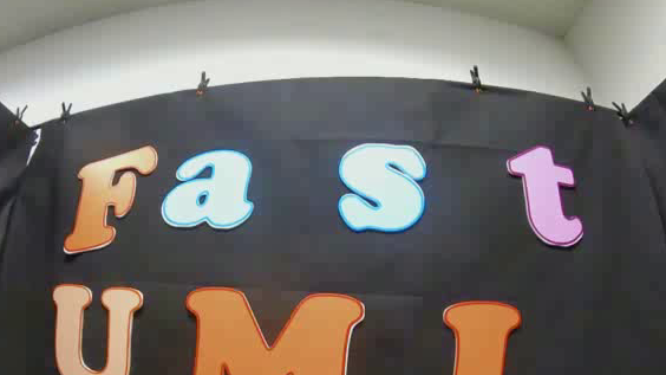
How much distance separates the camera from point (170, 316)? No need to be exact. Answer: ~728 mm
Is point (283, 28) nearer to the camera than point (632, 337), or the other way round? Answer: Point (632, 337)
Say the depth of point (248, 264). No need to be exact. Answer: ~760 mm
